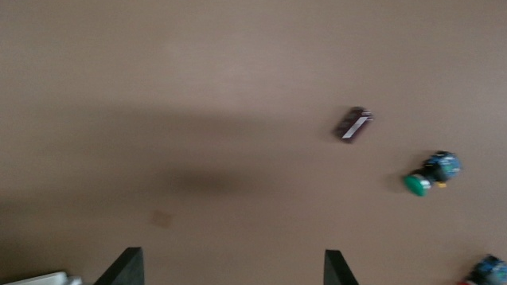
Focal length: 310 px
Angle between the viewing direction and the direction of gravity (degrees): 11
